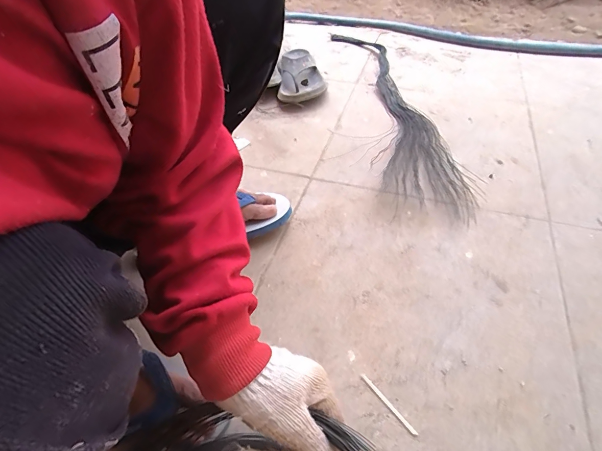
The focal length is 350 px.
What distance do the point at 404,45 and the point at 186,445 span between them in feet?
3.81

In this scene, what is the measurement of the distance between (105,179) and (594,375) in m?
0.53

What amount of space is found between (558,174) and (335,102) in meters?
0.49

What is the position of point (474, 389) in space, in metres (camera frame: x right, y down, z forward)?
(0.197, 0.186, 0.402)

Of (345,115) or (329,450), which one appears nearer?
(329,450)

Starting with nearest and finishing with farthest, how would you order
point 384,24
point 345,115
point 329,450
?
point 329,450 → point 345,115 → point 384,24

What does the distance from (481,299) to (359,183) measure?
28.4cm

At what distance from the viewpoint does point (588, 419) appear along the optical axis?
376mm

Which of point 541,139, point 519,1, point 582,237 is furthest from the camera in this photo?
point 519,1

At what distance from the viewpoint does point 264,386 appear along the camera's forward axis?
0.890 feet

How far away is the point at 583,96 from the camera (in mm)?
830

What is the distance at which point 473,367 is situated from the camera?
0.42m

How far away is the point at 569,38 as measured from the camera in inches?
46.82

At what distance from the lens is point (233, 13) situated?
0.42 m

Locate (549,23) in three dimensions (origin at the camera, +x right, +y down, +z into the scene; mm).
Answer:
(899, -732, 1288)

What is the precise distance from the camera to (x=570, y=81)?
0.89m

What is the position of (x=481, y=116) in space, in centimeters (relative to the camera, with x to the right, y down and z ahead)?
(40.7, -24.7, 80.1)

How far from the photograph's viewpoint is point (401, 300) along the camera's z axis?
485 millimetres

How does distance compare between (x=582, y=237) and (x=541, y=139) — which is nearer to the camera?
(x=582, y=237)

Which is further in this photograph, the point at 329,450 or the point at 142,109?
the point at 329,450

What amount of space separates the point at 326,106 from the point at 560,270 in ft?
1.93

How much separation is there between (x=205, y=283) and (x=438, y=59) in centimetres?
101.3

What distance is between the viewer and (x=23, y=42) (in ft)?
0.50
